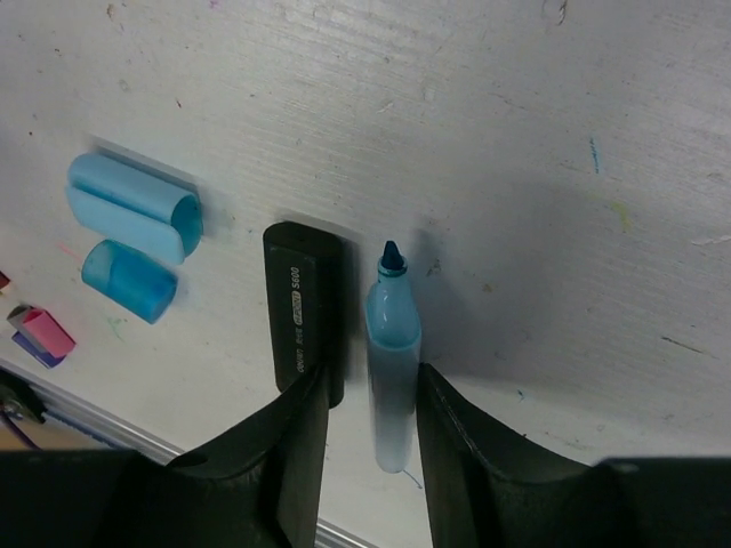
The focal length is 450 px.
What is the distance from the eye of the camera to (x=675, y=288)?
99mm

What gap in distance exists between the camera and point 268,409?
0.102 m

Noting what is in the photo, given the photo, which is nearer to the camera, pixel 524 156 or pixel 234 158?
pixel 524 156

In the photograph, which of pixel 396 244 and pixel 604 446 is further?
pixel 604 446

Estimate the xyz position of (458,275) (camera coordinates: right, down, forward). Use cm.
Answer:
(2.2, -0.2, 12.0)

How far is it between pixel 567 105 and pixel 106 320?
0.765 feet

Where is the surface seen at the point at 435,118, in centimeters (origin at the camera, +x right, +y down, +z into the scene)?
(1.3, -3.4, 9.4)

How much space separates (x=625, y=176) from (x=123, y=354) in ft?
0.854

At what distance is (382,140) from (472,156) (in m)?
0.021

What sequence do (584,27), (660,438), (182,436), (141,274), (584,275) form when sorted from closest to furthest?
(584,27)
(584,275)
(660,438)
(141,274)
(182,436)

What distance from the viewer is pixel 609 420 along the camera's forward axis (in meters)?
0.135

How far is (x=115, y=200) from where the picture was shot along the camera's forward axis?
133 mm

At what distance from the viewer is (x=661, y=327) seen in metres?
0.106

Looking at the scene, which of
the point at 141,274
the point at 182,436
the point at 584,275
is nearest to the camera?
the point at 584,275

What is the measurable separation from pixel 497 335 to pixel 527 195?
47 millimetres

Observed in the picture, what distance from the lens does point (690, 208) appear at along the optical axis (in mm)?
86

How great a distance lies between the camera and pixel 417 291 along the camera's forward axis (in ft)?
0.425

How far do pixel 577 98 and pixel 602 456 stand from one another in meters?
0.120

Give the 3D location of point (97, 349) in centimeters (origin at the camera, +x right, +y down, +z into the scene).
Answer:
(-16.5, 4.1, 26.5)

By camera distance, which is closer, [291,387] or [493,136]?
[493,136]

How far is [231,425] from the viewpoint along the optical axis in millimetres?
261

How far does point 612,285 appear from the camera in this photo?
104 mm

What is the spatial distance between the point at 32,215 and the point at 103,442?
0.287 m
